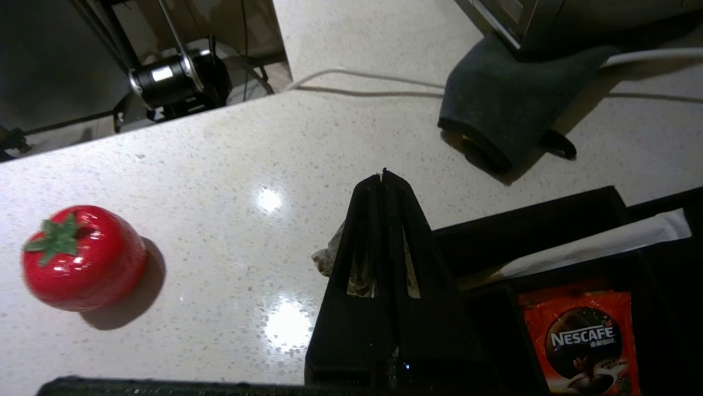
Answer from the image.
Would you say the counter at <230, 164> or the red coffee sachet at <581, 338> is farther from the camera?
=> Probably the counter.
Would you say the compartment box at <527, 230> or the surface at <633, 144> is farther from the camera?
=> Probably the surface at <633, 144>.
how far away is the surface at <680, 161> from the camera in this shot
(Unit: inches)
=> Looks like 12.6 in.
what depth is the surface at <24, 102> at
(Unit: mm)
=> Looks like 1411 mm.
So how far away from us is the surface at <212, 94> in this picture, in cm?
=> Approximately 118.3 cm.
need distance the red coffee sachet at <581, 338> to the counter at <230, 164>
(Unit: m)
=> Just about 0.323 m.
